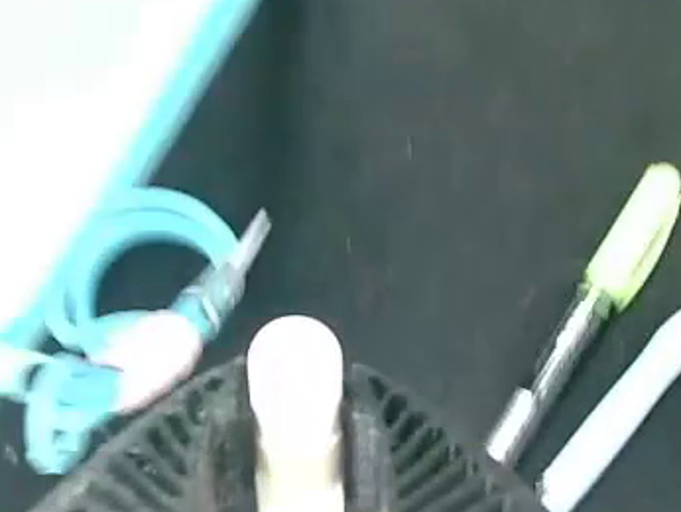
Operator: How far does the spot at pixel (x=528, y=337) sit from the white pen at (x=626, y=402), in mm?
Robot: 36 millimeters
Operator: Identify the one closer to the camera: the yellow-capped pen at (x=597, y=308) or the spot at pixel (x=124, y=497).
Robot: The spot at pixel (x=124, y=497)
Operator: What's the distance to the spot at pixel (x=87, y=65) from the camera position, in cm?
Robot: 28 centimeters
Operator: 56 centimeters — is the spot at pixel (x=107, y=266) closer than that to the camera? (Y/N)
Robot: Y
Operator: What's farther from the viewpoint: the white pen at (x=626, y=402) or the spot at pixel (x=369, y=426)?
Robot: The white pen at (x=626, y=402)
